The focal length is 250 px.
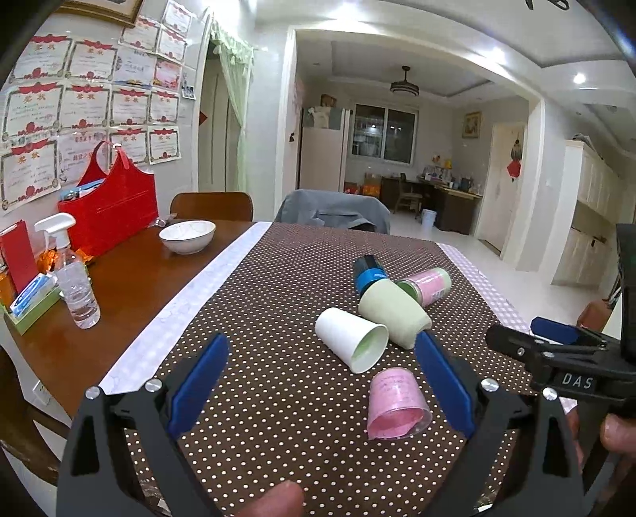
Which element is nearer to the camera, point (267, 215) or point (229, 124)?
point (229, 124)

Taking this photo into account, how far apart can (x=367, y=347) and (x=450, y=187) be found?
4540 mm

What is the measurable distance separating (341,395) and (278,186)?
2445 mm

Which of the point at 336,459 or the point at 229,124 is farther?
the point at 229,124

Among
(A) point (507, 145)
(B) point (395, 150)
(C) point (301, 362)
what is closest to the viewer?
(C) point (301, 362)

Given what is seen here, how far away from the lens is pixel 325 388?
0.914 ft

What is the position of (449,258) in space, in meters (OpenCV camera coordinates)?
(0.421, -0.028, 0.719)

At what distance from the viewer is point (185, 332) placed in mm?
333

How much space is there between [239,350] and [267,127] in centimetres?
240.2

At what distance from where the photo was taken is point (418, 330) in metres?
0.324

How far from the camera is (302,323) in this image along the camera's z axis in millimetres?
391

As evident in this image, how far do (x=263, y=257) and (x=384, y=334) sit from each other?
0.377m

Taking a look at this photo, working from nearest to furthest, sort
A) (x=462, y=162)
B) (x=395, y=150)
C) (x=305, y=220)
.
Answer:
(x=305, y=220), (x=462, y=162), (x=395, y=150)

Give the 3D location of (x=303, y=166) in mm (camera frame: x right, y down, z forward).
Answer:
(-269, -1670, 3839)

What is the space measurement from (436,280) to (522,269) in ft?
11.566

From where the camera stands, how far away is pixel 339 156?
370.8 centimetres

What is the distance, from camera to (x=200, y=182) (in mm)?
2217

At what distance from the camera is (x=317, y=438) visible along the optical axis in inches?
8.49

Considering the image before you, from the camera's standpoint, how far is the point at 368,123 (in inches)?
172.86

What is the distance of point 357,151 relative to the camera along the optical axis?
4714 millimetres

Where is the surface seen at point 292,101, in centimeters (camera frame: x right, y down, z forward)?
(-32.4, -193.2, 238.5)

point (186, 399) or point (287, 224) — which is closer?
point (186, 399)

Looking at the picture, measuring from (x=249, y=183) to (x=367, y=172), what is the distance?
3.258 m
